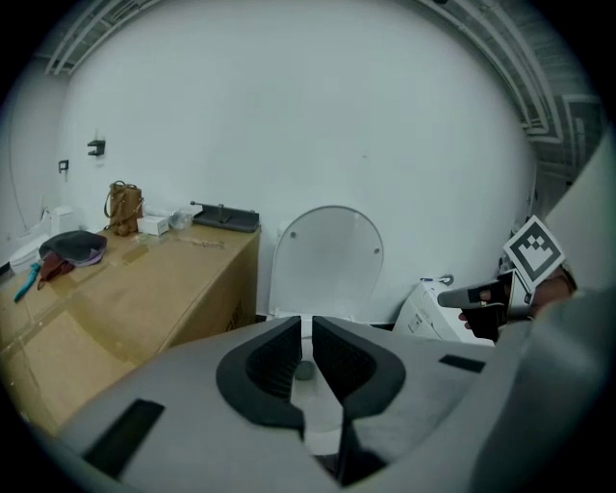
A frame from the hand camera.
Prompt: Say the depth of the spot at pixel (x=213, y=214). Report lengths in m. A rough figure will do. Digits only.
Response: 0.58

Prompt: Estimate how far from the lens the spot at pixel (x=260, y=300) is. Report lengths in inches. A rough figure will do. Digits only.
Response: 32

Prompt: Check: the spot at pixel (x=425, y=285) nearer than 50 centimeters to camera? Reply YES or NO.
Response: NO

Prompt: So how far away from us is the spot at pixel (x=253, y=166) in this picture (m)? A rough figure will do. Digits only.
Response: 0.54

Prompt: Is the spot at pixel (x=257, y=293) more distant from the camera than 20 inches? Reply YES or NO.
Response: YES

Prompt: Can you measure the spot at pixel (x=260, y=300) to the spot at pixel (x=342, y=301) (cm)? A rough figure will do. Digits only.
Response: 51

